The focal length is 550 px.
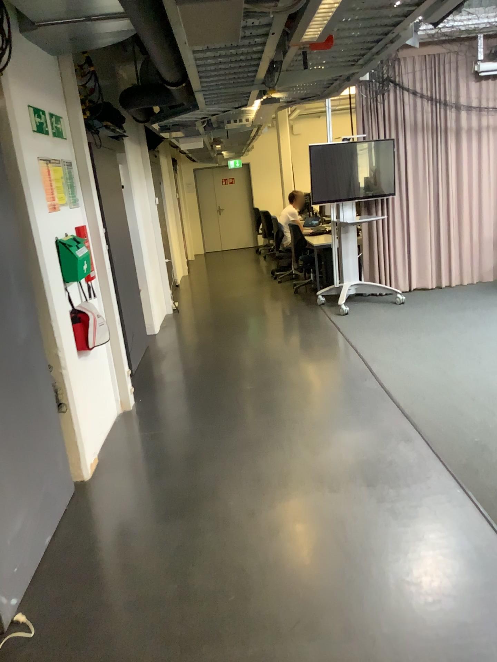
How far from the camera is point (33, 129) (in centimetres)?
299

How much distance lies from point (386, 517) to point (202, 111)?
2.93 m

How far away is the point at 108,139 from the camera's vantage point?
471 centimetres

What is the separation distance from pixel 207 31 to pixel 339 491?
2.16 m

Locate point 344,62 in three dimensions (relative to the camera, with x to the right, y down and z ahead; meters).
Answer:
(0.51, -1.39, 2.91)

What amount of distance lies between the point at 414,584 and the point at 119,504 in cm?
154

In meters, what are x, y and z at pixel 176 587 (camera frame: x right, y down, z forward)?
(-0.29, 1.08, 2.26)

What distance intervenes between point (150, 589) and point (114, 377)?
1973 mm

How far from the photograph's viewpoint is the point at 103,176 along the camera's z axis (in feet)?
14.9

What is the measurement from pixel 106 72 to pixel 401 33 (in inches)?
81.5

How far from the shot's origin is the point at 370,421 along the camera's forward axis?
11.7 feet

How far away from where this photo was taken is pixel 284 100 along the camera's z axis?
391cm

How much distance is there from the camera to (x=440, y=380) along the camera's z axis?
160 inches

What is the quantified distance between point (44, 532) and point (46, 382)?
2.34 feet

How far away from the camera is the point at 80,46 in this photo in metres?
3.31

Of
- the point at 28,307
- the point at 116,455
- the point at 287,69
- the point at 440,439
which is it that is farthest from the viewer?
the point at 116,455

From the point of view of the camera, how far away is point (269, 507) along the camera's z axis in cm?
273

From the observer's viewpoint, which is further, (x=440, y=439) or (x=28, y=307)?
(x=440, y=439)

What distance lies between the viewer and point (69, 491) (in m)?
3.01

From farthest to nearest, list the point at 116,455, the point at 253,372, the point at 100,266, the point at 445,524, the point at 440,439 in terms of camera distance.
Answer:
1. the point at 253,372
2. the point at 100,266
3. the point at 116,455
4. the point at 440,439
5. the point at 445,524

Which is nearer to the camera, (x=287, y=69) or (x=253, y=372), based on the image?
(x=287, y=69)

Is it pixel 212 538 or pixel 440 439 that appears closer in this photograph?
pixel 212 538

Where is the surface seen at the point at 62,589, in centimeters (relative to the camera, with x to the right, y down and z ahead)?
(-78, 113, 232)
